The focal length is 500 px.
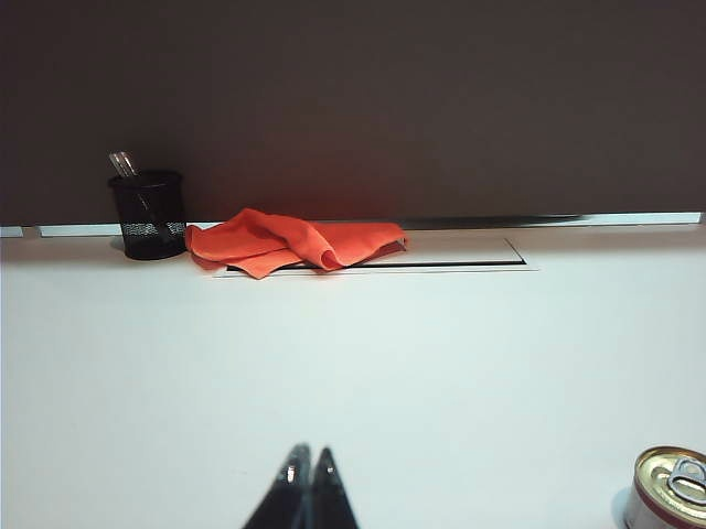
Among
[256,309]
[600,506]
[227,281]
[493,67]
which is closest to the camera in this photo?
[600,506]

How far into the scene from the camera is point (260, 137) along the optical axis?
2.238 feet

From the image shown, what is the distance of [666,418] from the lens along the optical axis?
0.37m

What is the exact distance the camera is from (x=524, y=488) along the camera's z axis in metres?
0.31

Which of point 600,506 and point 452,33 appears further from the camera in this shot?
point 452,33

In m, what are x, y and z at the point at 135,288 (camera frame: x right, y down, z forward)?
(-0.265, 0.026, 0.586)

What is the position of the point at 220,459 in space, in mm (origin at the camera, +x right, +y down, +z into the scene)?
(-96, 130, 339)

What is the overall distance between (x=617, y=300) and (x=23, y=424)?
55.4 cm

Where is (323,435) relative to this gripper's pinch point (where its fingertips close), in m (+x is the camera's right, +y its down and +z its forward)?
(-0.018, 0.083, 0.262)

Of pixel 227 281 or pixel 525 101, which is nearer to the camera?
pixel 227 281

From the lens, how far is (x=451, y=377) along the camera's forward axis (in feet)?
1.37

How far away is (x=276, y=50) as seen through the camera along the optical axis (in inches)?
24.84

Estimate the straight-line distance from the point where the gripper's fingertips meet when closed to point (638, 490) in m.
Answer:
0.25

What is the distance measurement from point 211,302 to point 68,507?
0.27 meters

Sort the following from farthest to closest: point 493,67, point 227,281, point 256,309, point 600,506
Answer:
point 493,67
point 227,281
point 256,309
point 600,506

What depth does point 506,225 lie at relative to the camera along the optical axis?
0.76 m

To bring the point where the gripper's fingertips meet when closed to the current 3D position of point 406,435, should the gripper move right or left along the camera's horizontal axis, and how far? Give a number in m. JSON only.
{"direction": "right", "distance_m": 0.040}

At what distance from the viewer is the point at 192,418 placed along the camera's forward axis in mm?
378

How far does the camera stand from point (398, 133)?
2.234ft

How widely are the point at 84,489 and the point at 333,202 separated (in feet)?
1.61

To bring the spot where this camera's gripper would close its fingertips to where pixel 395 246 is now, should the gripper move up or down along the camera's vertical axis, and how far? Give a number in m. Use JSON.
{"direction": "up", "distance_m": 0.065}

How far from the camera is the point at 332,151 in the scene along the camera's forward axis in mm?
692

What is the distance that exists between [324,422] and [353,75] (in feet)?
1.49

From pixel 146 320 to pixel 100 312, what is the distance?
0.197ft

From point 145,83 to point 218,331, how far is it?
36.5 cm

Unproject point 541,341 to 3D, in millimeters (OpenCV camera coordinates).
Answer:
(165, 70, 465)

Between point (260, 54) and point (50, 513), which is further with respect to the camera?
point (260, 54)
